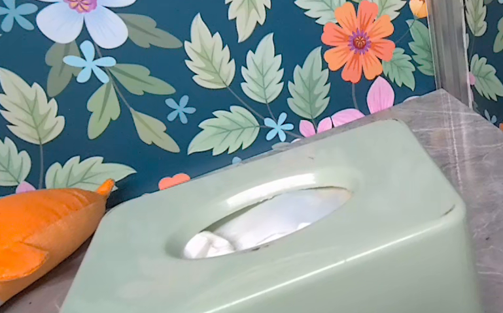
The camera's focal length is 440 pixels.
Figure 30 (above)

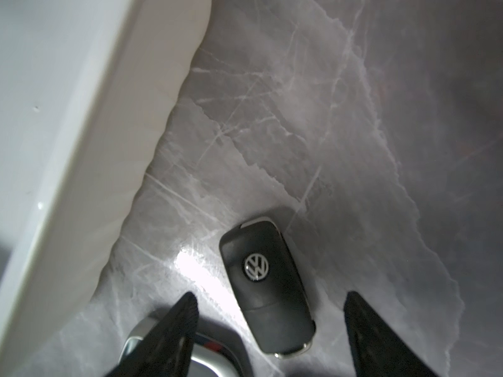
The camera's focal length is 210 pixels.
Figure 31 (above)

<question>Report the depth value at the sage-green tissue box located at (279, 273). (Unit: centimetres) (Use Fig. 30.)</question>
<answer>The sage-green tissue box located at (279, 273) sits about 17.8 cm away.</answer>
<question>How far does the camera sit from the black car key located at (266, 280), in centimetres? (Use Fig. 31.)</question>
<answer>10.3 cm, roughly.</answer>
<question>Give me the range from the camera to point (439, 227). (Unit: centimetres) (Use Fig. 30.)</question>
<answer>Close to 16.5 cm.</answer>
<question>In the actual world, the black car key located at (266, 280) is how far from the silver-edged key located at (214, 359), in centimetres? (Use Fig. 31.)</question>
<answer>They're about 5.6 cm apart.</answer>
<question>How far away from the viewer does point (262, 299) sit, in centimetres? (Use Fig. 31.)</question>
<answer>Approximately 10.5 cm.</answer>
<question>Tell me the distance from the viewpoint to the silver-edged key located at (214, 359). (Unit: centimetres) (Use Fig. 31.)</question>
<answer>I'd say 11.9 cm.</answer>
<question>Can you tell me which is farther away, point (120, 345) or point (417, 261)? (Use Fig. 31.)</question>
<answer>Point (120, 345) is farther.</answer>
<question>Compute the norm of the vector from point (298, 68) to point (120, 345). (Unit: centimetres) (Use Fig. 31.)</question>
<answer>Estimated: 18.6 cm.</answer>
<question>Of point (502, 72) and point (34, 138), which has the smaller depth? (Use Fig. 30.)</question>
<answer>Point (502, 72) is nearer the lens.</answer>
